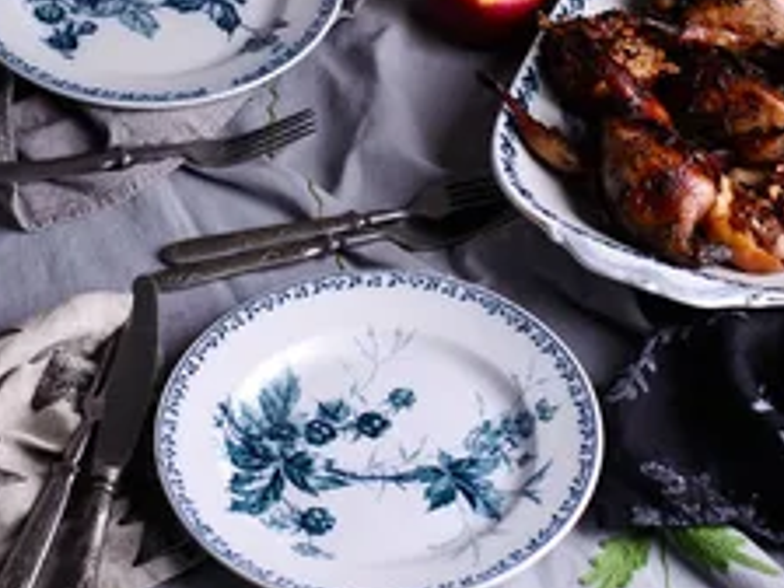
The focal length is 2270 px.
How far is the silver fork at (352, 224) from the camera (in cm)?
113.5
